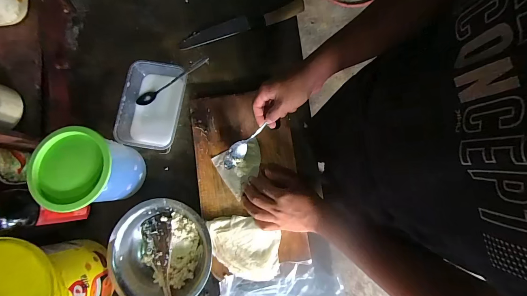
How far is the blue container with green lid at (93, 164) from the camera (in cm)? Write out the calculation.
Edge pixels: (25, 170), (146, 170)
Actual span across the line of sight ≈ 20.8 cm
Span in pixels = 146 − 25 = 121 px
Focal length ≈ 280 px
Distance from the camera = focal length × actual span ÷ span in pixels = 280 × 20.8 ÷ 121 = 48.1 cm
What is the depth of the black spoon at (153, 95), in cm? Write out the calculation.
Edge pixels: (136, 104), (208, 60)
Actual span across the line of sight ≈ 16.9 cm
Span in pixels = √((208 − 136)² + (104 − 60)²) = 84 px
Distance from the camera = focal length × actual span ÷ span in pixels = 280 × 16.9 ÷ 84 = 56.3 cm
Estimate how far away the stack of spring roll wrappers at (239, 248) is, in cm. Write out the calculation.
Edge pixels: (209, 233), (281, 233)
Actual span across the line of sight ≈ 13.1 cm
Span in pixels = 281 − 209 = 72 px
Distance from the camera = focal length × actual span ÷ span in pixels = 280 × 13.1 ÷ 72 = 50.9 cm
